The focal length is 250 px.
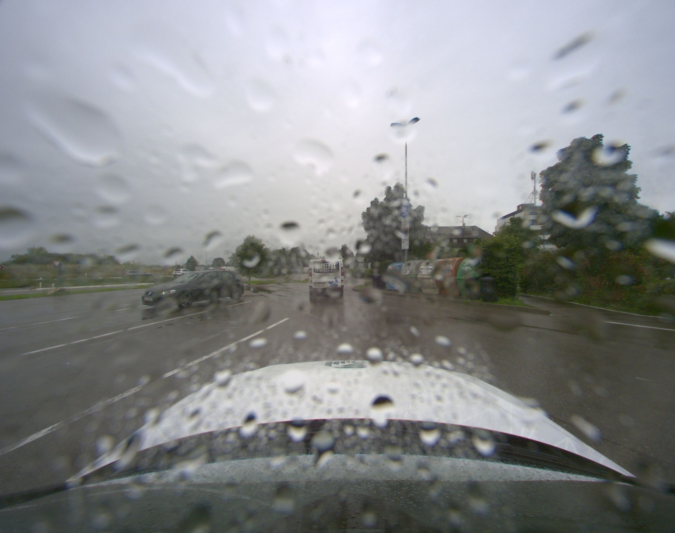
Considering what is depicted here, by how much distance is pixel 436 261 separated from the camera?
12.3m

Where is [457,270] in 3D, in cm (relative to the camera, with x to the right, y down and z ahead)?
(502, 24, 1097)

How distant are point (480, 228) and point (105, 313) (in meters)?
71.8

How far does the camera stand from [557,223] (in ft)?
36.9

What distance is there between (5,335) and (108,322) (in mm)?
1831

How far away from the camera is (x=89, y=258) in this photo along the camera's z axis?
176 ft

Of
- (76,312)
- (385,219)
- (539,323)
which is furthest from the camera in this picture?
(385,219)

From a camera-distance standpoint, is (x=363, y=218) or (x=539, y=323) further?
(x=363, y=218)

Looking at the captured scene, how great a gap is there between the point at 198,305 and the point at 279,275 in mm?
46673

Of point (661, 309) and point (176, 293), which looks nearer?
point (661, 309)

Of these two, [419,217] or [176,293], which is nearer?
[176,293]

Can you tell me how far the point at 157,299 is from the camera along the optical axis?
31.3 feet

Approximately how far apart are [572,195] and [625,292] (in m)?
4.13

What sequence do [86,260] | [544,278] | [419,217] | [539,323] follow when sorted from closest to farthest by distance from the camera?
[539,323]
[544,278]
[419,217]
[86,260]

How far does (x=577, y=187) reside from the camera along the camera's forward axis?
10.3 metres

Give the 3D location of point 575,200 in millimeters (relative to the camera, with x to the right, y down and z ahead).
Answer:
(9533, -2629, 10329)

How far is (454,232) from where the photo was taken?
64382mm

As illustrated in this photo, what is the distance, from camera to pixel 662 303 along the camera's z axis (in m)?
6.98

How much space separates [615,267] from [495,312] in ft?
23.0

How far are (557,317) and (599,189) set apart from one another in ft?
22.1

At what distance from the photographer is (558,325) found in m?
6.12

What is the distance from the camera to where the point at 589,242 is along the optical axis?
10527 millimetres

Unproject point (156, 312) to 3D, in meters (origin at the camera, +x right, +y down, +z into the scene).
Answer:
(-6.79, 1.70, 9.23)
